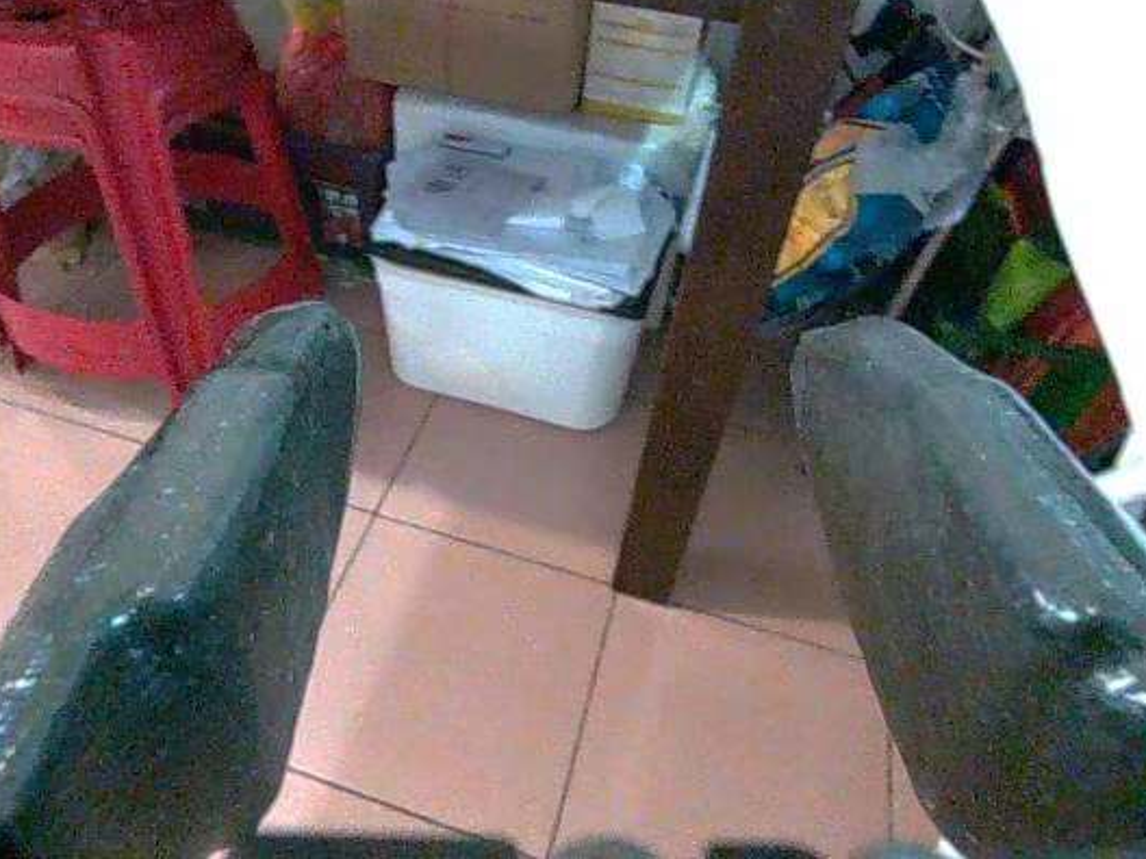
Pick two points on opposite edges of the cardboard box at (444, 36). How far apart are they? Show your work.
True size ≈ 29.4 cm
Opposite edges: (348, 22), (581, 58)
Size in pixels = √((581 - 348)² + (58 - 22)²) = 236 px
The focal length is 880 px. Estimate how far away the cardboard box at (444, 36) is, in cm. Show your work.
Depth = focal length · true size / size in pixels = 880 · 29.4 / 236 = 109.6 cm
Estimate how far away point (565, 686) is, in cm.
85.4
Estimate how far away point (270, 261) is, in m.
1.28
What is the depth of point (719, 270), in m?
0.63
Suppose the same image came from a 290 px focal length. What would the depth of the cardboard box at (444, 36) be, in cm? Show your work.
Depth = focal length · true size / size in pixels = 290 · 29.4 / 236 = 36.1 cm
